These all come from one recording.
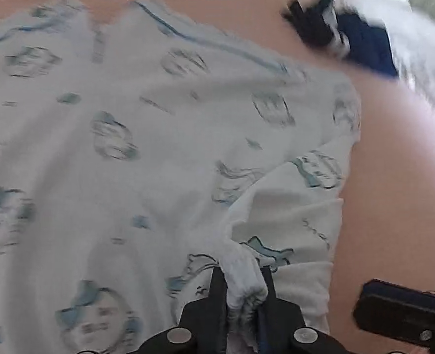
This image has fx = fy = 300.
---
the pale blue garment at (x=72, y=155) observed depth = 152 millimeters
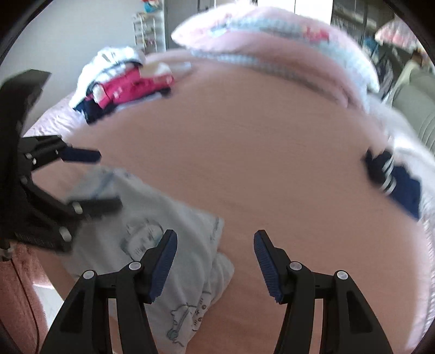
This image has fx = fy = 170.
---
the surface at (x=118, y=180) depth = 163 millimeters
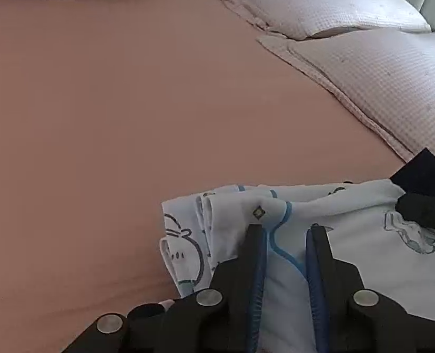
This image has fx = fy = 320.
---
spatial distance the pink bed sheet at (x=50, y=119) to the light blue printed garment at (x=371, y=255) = 189 millimeters
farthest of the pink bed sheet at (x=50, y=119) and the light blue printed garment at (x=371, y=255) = The pink bed sheet
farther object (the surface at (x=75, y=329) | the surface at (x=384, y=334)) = The surface at (x=75, y=329)
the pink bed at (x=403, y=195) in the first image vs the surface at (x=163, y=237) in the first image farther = The pink bed at (x=403, y=195) in the first image
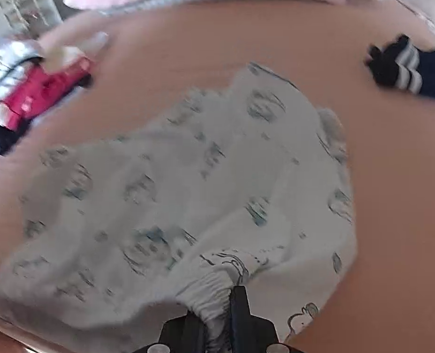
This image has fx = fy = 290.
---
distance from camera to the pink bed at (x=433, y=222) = 192 millimeters
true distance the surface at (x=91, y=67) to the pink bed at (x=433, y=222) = 593 millimeters
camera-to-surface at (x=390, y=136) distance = 264 millimeters
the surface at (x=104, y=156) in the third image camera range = 174 millimeters
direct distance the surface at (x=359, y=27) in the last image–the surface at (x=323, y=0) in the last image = 194 millimeters
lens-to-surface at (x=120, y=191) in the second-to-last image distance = 162 millimeters
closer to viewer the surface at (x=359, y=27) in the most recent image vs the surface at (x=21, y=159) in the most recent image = The surface at (x=21, y=159) in the most recent image
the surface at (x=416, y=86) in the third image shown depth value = 286 millimeters
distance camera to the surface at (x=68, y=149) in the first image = 153 millimeters
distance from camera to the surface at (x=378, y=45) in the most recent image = 407 millimeters
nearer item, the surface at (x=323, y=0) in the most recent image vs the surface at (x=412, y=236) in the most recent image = The surface at (x=412, y=236) in the most recent image
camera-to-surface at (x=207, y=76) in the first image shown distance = 225 millimeters
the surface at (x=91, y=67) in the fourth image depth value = 512 millimeters
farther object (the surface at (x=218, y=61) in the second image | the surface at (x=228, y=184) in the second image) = The surface at (x=218, y=61) in the second image
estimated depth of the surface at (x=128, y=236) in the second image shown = 136 millimeters
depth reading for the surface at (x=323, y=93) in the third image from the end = 464 millimeters
